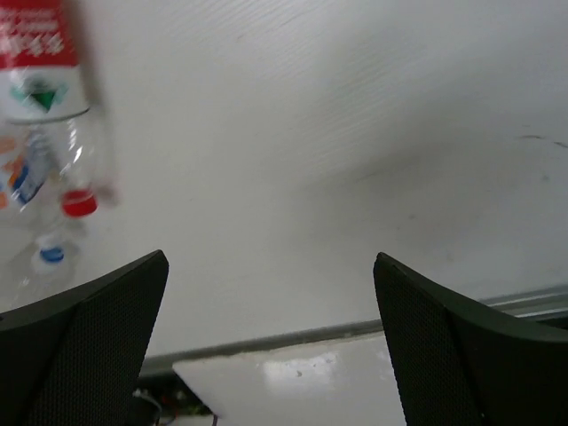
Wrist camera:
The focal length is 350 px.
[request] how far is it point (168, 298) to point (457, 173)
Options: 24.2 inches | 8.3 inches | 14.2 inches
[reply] 14.2 inches
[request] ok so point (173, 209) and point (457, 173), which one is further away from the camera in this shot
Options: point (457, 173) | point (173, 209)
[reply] point (173, 209)
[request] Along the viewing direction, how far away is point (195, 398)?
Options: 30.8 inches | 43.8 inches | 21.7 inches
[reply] 21.7 inches
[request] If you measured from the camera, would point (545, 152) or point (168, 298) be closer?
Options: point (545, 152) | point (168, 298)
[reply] point (545, 152)
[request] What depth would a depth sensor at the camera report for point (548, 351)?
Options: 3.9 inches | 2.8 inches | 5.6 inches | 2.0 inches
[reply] 2.0 inches
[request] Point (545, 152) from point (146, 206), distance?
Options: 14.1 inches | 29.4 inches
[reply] 14.1 inches
